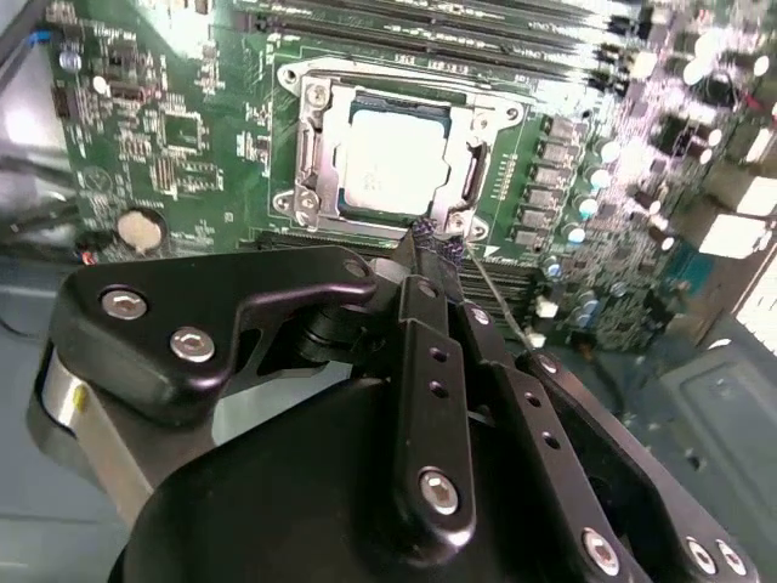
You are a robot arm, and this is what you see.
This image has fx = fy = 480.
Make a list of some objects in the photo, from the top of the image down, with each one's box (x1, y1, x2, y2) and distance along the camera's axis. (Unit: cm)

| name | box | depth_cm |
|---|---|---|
| green motherboard | [46, 0, 767, 350] | 20.9 |
| black RAM slot | [233, 12, 586, 84] | 18.4 |
| cylindrical capacitor | [675, 30, 720, 58] | 18.4 |
| cylindrical capacitor | [58, 50, 83, 73] | 19.1 |
| cylindrical capacitor | [724, 52, 771, 77] | 18.4 |
| cylindrical capacitor | [667, 57, 709, 86] | 18.8 |
| cylindrical capacitor | [693, 77, 737, 108] | 19.1 |
| cylindrical capacitor | [696, 124, 722, 147] | 19.8 |
| cylindrical capacitor | [594, 138, 622, 164] | 20.5 |
| cylindrical capacitor | [687, 143, 713, 165] | 20.2 |
| cylindrical capacitor | [585, 168, 612, 191] | 21.2 |
| cylindrical capacitor | [634, 189, 662, 215] | 21.9 |
| cylindrical capacitor | [574, 194, 600, 220] | 21.8 |
| cylindrical capacitor | [562, 223, 586, 244] | 22.6 |
| cylindrical capacitor | [648, 226, 676, 251] | 22.5 |
| cylindrical capacitor | [541, 255, 562, 278] | 23.5 |
| cylindrical capacitor | [577, 290, 600, 315] | 24.8 |
| cylindrical capacitor | [571, 309, 592, 328] | 25.4 |

